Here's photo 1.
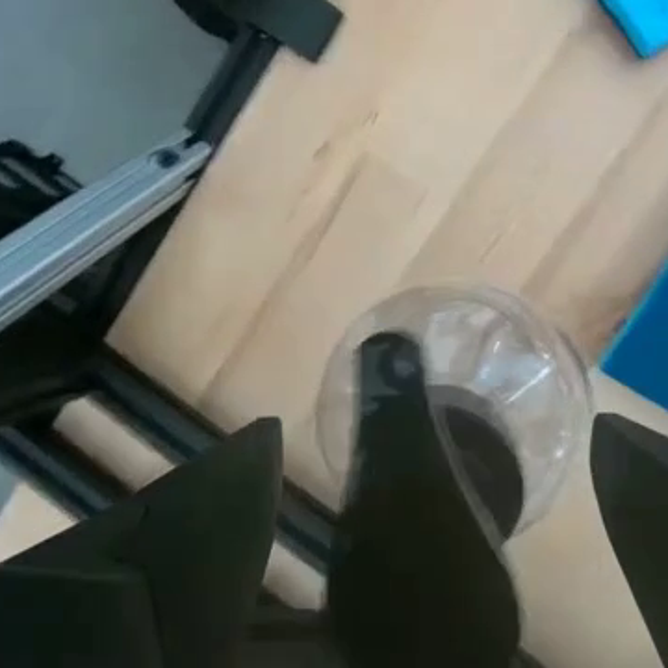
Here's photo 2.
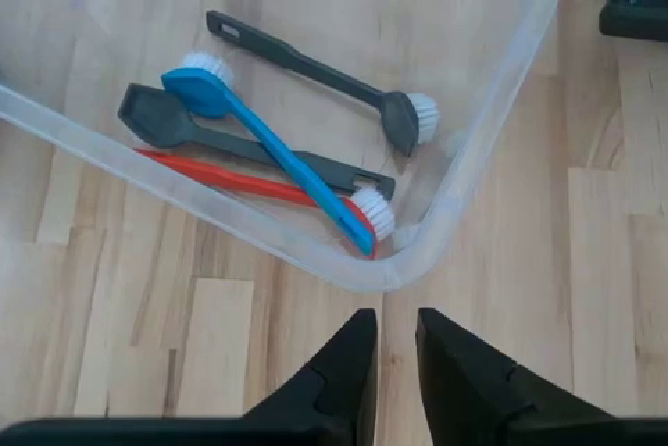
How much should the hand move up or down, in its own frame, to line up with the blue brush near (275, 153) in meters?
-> Up 0.015 m.
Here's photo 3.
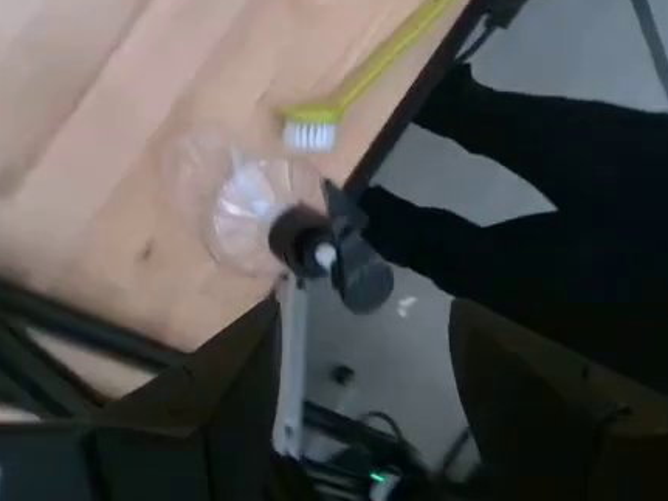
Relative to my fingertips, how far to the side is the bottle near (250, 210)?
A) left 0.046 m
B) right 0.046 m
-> A)
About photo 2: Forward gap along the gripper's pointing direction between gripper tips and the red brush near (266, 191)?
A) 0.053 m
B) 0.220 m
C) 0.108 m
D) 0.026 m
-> B)
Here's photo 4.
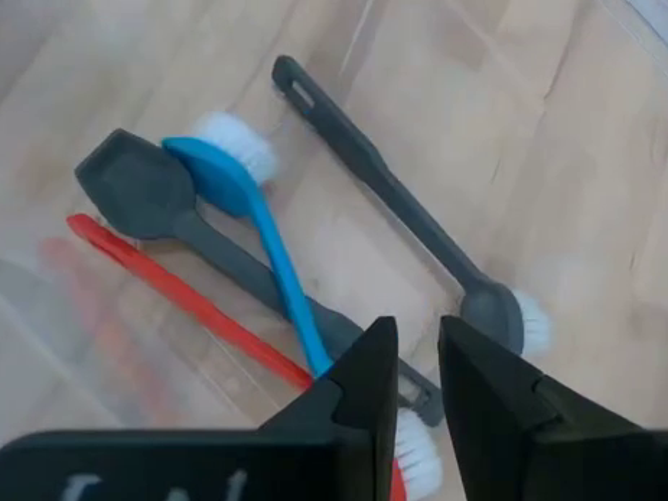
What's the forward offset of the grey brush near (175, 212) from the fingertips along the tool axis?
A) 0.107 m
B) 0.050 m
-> A)
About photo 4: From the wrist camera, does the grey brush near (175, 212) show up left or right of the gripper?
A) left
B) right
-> A)
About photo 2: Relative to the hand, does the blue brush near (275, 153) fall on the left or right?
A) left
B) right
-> A)
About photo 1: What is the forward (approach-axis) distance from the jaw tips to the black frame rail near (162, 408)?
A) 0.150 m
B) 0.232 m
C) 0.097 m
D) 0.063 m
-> A)
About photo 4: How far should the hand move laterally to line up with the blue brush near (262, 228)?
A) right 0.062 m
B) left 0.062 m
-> B)
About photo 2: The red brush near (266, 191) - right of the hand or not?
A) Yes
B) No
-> B)
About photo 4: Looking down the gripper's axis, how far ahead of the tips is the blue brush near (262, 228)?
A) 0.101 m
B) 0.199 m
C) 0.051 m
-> A)
